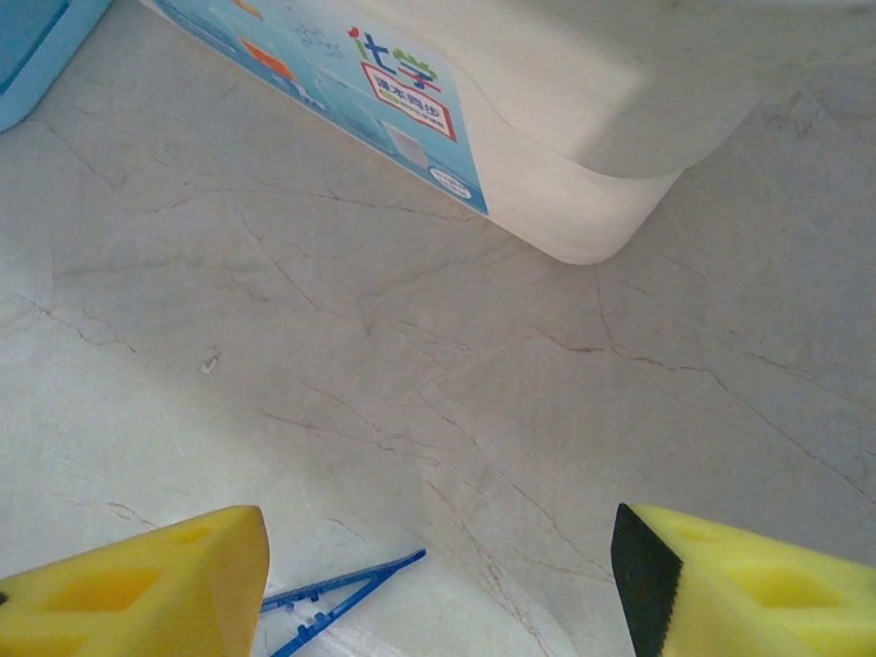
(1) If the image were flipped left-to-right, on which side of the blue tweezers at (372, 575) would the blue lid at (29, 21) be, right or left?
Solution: right
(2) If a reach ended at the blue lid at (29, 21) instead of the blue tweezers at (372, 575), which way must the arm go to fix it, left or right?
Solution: right
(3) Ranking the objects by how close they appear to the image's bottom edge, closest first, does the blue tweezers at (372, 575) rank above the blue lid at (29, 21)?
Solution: yes
